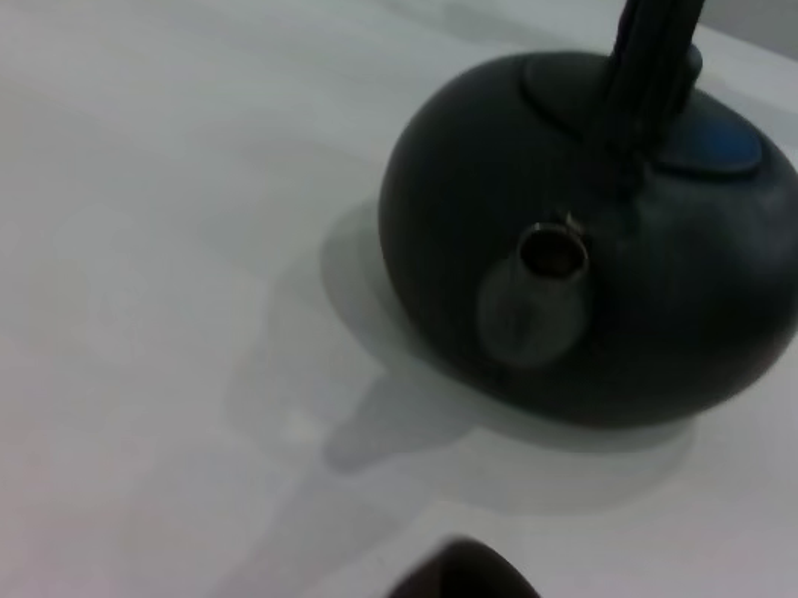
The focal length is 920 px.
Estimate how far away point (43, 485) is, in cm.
23.3
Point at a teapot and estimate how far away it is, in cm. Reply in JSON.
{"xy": [550, 283], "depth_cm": 19.1}
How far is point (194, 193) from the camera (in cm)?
35.8
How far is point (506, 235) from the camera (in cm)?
24.7
